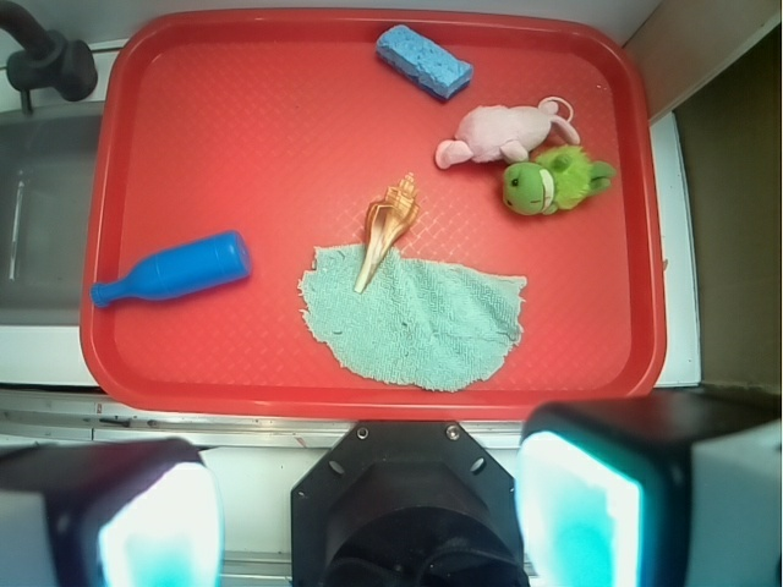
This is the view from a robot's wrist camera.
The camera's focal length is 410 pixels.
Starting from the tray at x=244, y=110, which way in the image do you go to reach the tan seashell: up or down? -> Down
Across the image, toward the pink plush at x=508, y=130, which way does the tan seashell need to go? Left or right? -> Right
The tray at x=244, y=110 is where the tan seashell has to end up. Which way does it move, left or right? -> Left
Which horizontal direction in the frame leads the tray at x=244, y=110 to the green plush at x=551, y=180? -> Right
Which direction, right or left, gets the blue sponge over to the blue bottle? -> Left
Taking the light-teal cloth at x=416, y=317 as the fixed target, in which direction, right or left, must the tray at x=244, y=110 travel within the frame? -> Right
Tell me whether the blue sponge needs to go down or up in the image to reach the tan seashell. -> Down
